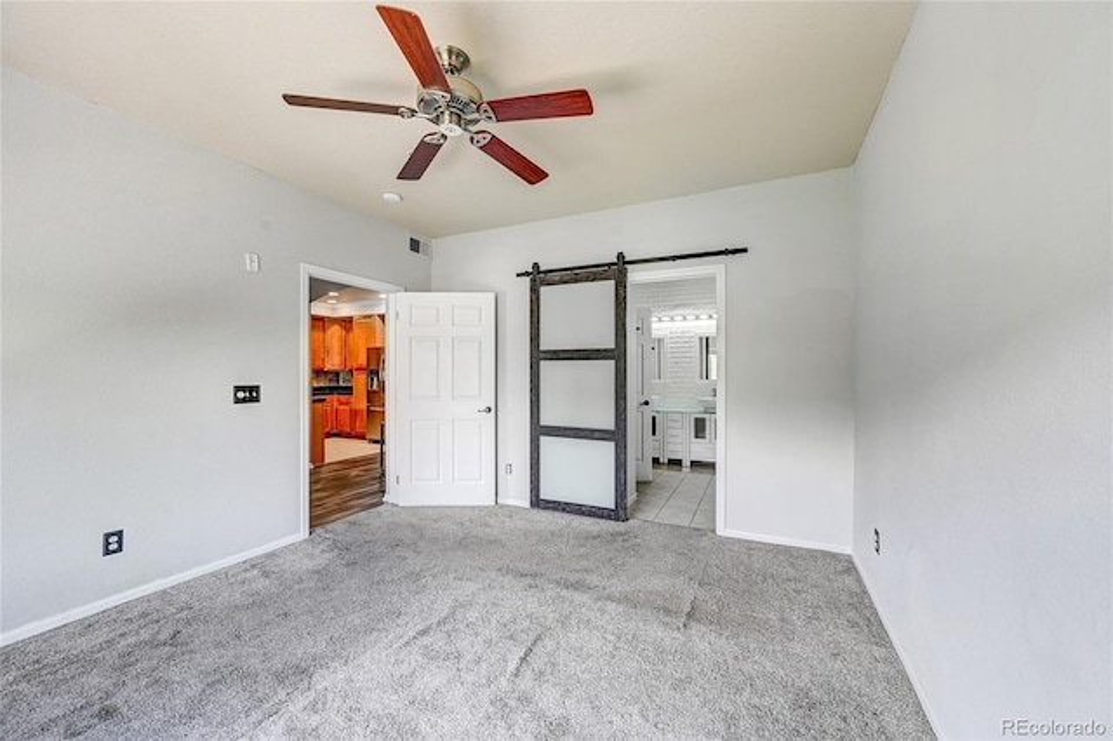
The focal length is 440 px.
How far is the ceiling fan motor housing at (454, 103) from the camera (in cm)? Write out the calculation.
Edge pixels: (449, 45), (449, 137)
True size: about 39.3 cm
Size in pixels = 137 - 45 = 92 px
Distance from the camera = focal length * true size / size in pixels = 440 * 39.3 / 92 = 188.0 cm
